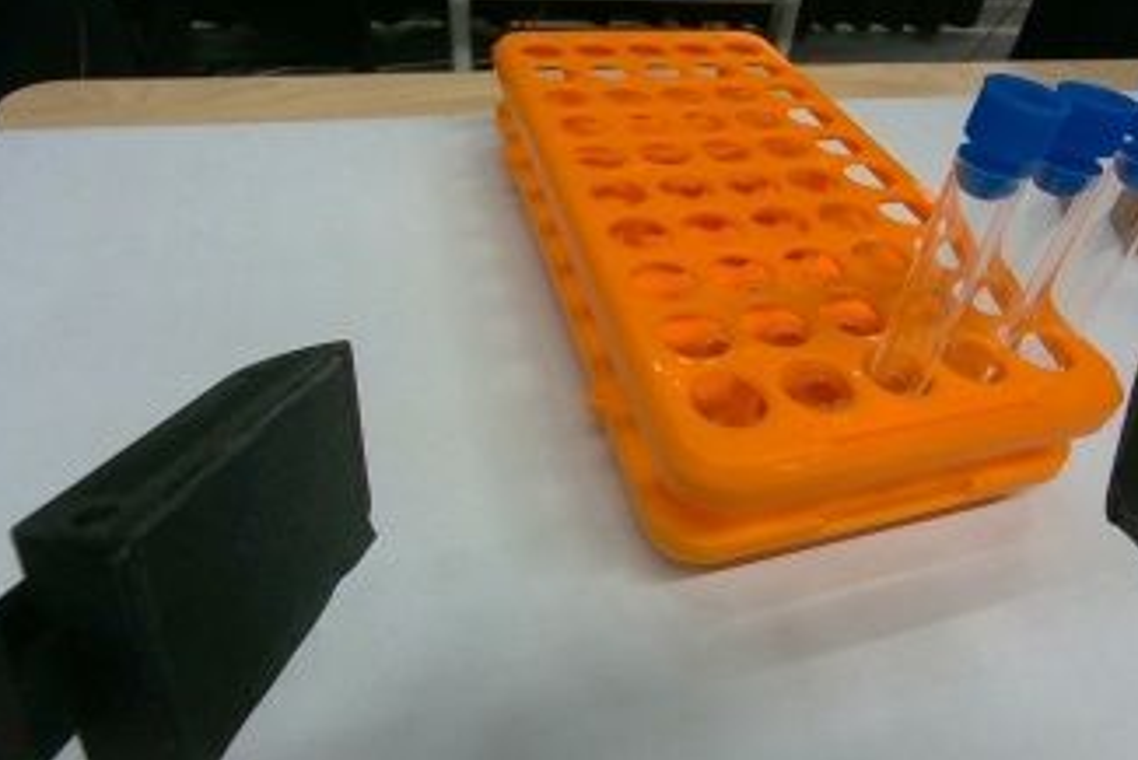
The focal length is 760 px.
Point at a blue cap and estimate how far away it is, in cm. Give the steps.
Location: (1017, 113)
Opposite edges: (969, 122), (1042, 156)
Span in pixels = sqrt((1042 - 969)**2 + (156 - 122)**2) = 81 px
Physical span ~ 1.5 cm
Depth = focal length * physical span / span in pixels = 760 * 1.5 / 81 = 14.1 cm
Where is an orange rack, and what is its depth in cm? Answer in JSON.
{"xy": [723, 208], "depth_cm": 23.5}
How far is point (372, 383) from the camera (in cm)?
22.8
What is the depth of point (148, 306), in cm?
24.1
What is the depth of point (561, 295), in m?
0.241
